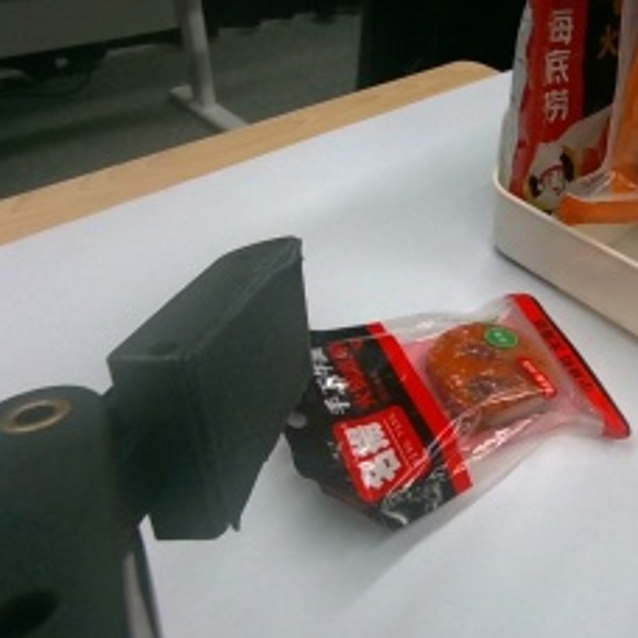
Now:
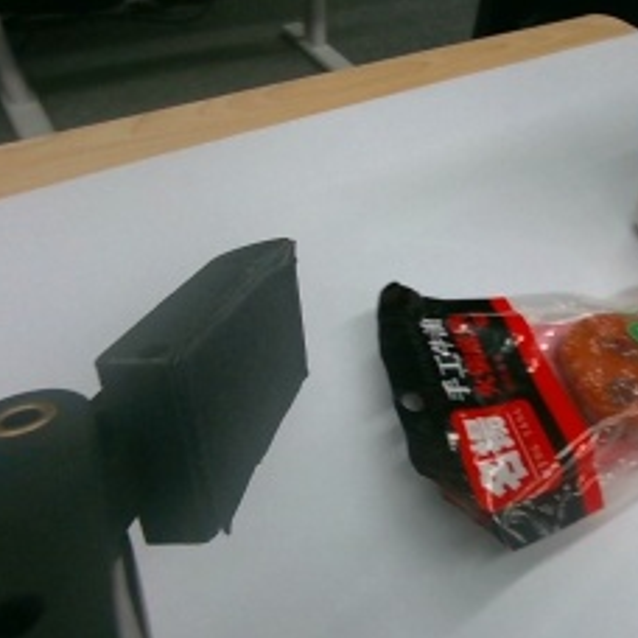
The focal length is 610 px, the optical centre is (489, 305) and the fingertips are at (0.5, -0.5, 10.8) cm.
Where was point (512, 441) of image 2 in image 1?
[387, 442]
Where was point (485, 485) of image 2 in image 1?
[365, 481]
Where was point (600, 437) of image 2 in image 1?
[461, 428]
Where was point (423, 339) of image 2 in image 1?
[309, 366]
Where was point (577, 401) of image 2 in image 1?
[443, 400]
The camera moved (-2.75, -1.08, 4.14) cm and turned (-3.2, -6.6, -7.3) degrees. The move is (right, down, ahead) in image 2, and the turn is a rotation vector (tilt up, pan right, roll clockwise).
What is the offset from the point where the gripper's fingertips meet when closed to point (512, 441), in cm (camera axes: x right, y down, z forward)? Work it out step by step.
Same point in image 1: (387, 442)
Lens distortion: small
With the camera's turn undone = (387, 442) rotated by (3.2, 6.6, 7.3) degrees = (445, 396)
Shift in x = 445 − 512 = -67 px
Pixels from centre = 445 − 489 = -44 px
Depth = (focal length × move right − pixels from centre × move ahead) ÷ shift = (610 × (-2.75) − (-44) × 4.14) ÷ (-67) = (-1677.5 − (-182.16)) ÷ (-67) = -1495.34 ÷ (-67) = 22.3 cm
Right of the camera = (x − centre x) × depth ÷ focal length = (512 − 489) × 22.3 ÷ 610 = 0.8 cm
Down from the camera = (y − centre y) × depth ÷ focal length = (441 − 305) × 22.3 ÷ 610 = 5.0 cm
Offset = (right, down, depth) − fingertips = (0.8, 5.0, 22.3) − (0.5, -0.5, 10.8) = (0.3, 5.5, 11.5) cm
Between the fingers? no
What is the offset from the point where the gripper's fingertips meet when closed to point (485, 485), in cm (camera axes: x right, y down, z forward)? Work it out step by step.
Same point in image 1: (365, 481)
Lens distortion: small
With the camera's turn undone = (365, 481) rotated by (3.2, 6.6, 7.3) degrees = (419, 430)
Shift in x = 419 − 485 = -66 px
Pixels from centre = 419 − 489 = -70 px
Depth = (focal length × move right − pixels from centre × move ahead) ÷ shift = (610 × (-2.75) − (-70) × 4.14) ÷ (-66) = (-1677.5 − (-289.8)) ÷ (-66) = -1387.7 ÷ (-66) = 21.0 cm
Right of the camera = (x − centre x) × depth ÷ focal length = (485 − 489) × 21.0 ÷ 610 = -0.1 cm
Down from the camera = (y − centre y) × depth ÷ focal length = (485 − 305) × 21.0 ÷ 610 = 6.2 cm
Offset = (right, down, depth) − fingertips = (-0.1, 6.2, 21.0) − (0.5, -0.5, 10.8) = (-0.6, 6.7, 10.2) cm
Between the fingers? no
